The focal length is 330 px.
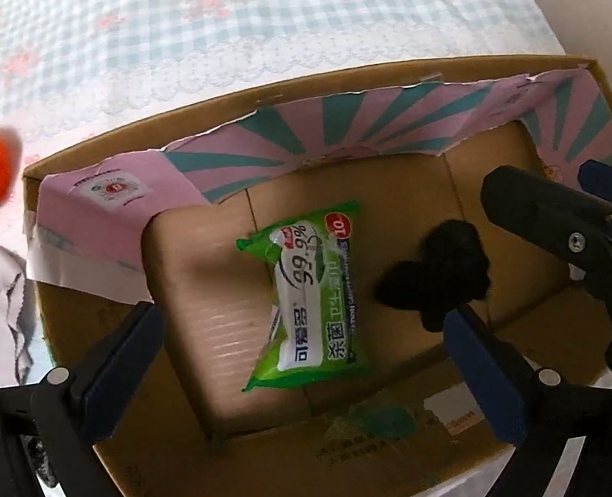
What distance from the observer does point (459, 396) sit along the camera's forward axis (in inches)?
6.26

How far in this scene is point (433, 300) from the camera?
19.3cm

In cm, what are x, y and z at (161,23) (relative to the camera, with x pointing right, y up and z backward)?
(-9.4, 14.3, -16.4)

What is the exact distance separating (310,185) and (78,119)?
0.15 metres

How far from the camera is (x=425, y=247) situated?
0.650 feet

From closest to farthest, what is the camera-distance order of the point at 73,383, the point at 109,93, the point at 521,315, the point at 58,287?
the point at 73,383 → the point at 58,287 → the point at 109,93 → the point at 521,315

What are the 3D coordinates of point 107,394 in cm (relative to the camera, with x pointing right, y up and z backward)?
(-5.1, -3.9, -6.9)

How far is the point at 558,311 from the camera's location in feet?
0.63

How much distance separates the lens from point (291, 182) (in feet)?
0.62

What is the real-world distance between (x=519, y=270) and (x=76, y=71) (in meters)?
0.34

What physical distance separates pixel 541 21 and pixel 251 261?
379mm

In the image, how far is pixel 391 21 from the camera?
0.630 ft

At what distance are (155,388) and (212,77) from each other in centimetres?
17.3

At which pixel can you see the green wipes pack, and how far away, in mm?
(311,297), 163 mm

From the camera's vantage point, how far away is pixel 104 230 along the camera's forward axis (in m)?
0.14

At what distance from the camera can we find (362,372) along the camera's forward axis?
0.19m

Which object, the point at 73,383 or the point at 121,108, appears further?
the point at 121,108

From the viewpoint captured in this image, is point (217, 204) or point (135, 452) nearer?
point (135, 452)

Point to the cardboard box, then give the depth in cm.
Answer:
(251, 492), 13.0 cm
